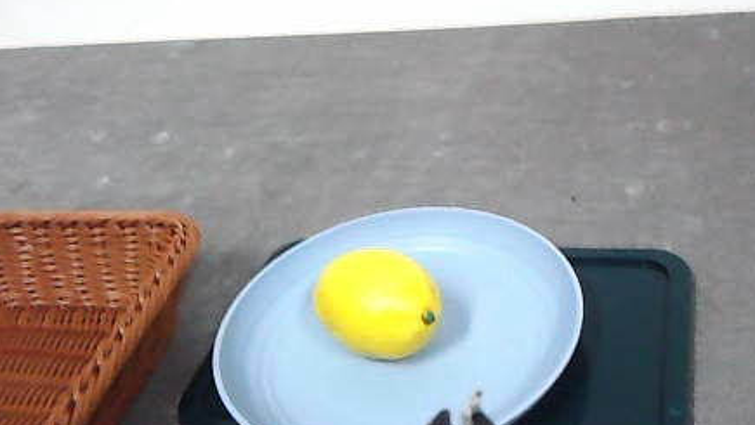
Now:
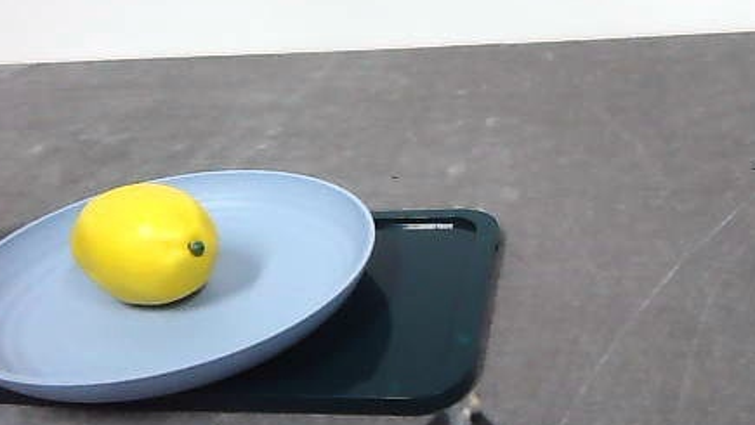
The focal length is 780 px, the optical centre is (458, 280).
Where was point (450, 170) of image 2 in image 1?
[629, 191]
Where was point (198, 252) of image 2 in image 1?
[430, 321]
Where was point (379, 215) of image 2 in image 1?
[570, 254]
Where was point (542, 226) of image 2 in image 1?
[731, 267]
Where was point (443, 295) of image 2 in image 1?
[646, 354]
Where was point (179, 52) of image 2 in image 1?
[335, 29]
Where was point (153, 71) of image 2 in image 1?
[314, 53]
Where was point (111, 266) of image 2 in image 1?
[356, 332]
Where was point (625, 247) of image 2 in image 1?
out of view
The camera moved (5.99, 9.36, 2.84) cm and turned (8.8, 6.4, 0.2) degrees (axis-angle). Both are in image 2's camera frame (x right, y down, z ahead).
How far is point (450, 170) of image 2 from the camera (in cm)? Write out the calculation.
In image 1: (629, 191)
Lens distortion: small
Corrected for the turn = (629, 191) rotated by (-8.8, -6.4, -0.2) degrees = (539, 311)
Parallax in y = 311 - 170 = 141 px
Pixels from centre = 311 - 280 = 31 px
Depth = (focal length · move down - pixels from centre · move ahead) / parallax = (780 · 9.36 - 31 · 2.84) / 141 = (7300.8 - 88.04) / 141 = 7212.76 / 141 = 51.2 cm
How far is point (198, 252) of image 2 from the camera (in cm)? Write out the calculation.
In image 1: (430, 321)
Lens distortion: small
Corrected for the turn = (430, 321) rotated by (-8.8, -6.4, -0.2) degrees = (341, 445)
Parallax in y = 445 - 252 = 193 px
Pixels from centre = 445 - 280 = 165 px
Depth = (focal length · move down - pixels from centre · move ahead) / parallax = (780 · 9.36 - 165 · 2.84) / 193 = (7300.8 - 468.6) / 193 = 6832.2 / 193 = 35.4 cm
